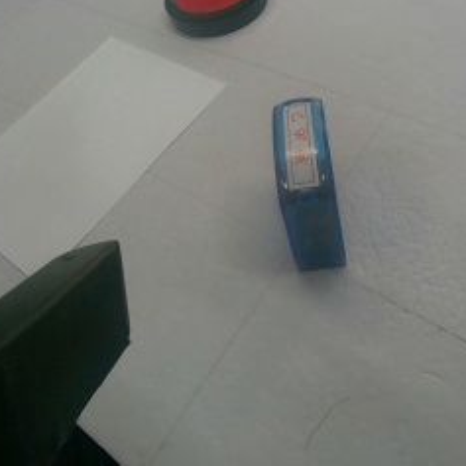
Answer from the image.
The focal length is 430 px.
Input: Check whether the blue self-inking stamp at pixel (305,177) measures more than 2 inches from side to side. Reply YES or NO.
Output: NO
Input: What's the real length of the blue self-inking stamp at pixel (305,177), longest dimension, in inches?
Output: 2.7 inches
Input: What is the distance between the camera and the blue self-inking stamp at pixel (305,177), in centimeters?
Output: 14.0 centimeters
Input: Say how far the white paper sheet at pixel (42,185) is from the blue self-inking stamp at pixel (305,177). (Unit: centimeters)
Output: 17.3 centimeters
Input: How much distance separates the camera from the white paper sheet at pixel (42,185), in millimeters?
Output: 236 millimeters
